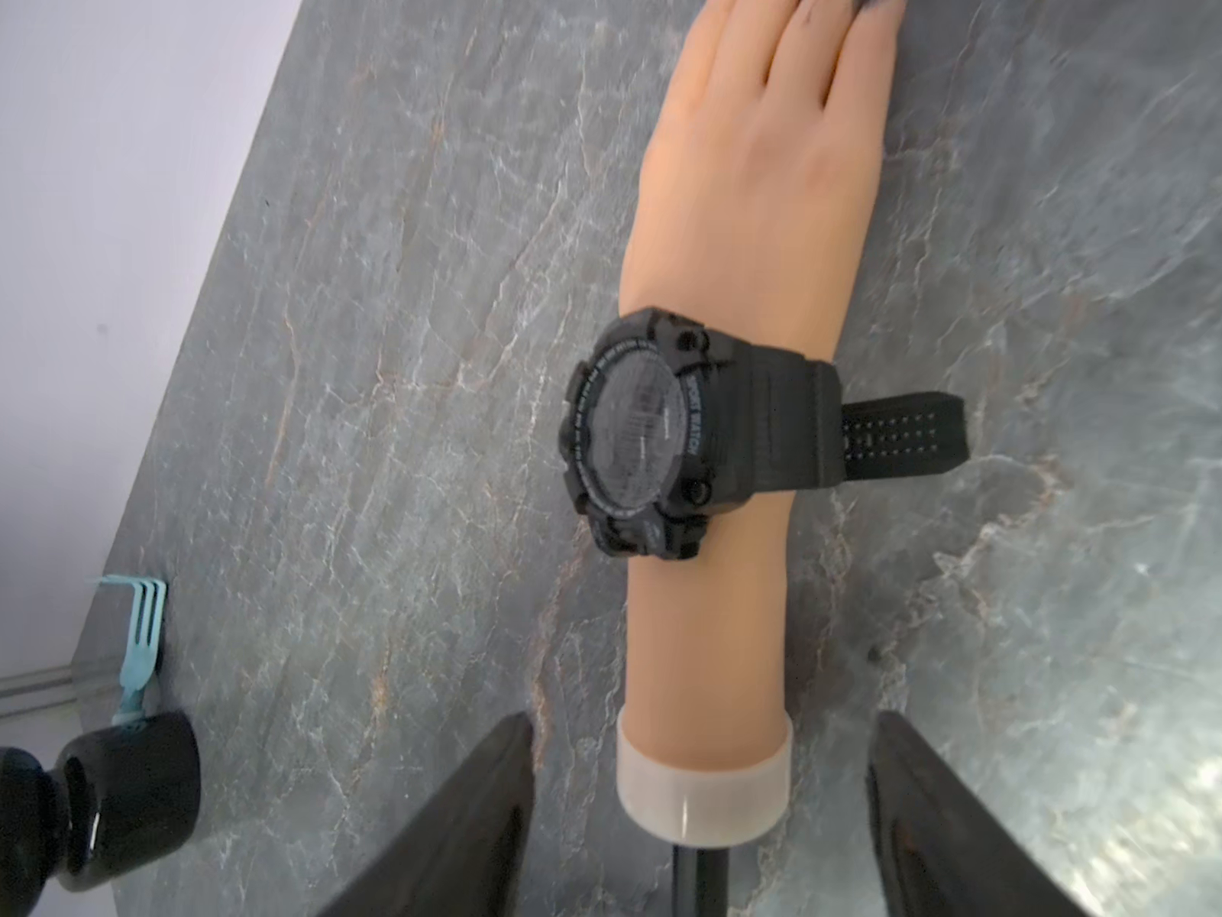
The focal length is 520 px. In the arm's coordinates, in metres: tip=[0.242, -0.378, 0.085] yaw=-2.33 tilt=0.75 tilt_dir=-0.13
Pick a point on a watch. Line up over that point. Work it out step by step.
Watch: pixel (648, 432)
Spot straight below the gripper: (756, 689)
Error right in the picture ≈ -0.015 m
Error up in the picture ≈ 0.057 m
Picture right, in the arm's axes = (cos(yaw), sin(yaw)) = (cos(-2.33), sin(-2.33)) = (-0.688, -0.725)
Picture up, in the arm's axes = (-sin(yaw), cos(yaw)) = (0.725, -0.688)
Move = error right × picture right + error up × picture up = -0.015 × (-0.688, -0.725) + 0.057 × (0.725, -0.688) = (0.052, -0.028) m
Target = tip + move = (0.242, -0.378) + (0.052, -0.028) = (0.294, -0.406) m
Length of the move = √(0.052² + (-0.028)²) = 0.059 m
Already lined up (within 0.02 m)? 0.059 ≥ 0.02, so no
